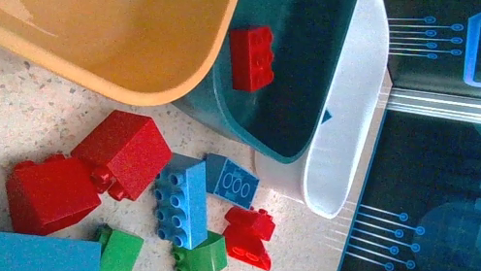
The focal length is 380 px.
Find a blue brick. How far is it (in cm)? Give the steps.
Location: (230, 182)
Edges: (221, 197), (236, 164)
Size in pixels = √((236 − 221)² + (197 − 164)²) = 36 px
Real size ≈ 3.1 cm
Depth = focal length × real size ÷ size in pixels = 380 × 3.1 ÷ 36 = 32.7 cm
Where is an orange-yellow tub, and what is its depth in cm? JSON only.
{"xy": [126, 18], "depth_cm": 20.4}
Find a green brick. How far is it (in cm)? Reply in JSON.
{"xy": [122, 247], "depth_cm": 21.7}
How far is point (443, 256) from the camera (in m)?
0.757
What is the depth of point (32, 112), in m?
0.186
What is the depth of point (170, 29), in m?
0.195
